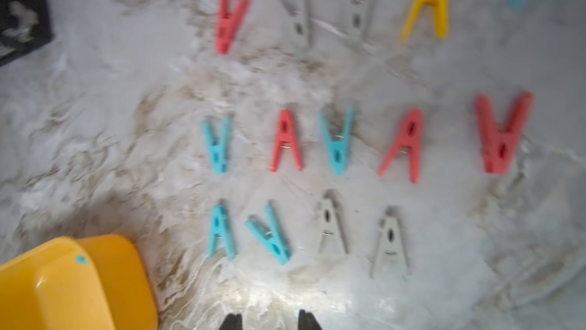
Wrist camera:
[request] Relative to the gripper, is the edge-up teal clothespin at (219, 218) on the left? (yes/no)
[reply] Yes.
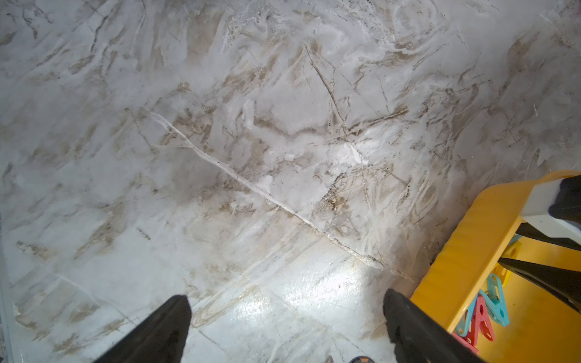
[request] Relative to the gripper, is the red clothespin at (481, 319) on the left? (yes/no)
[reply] No.
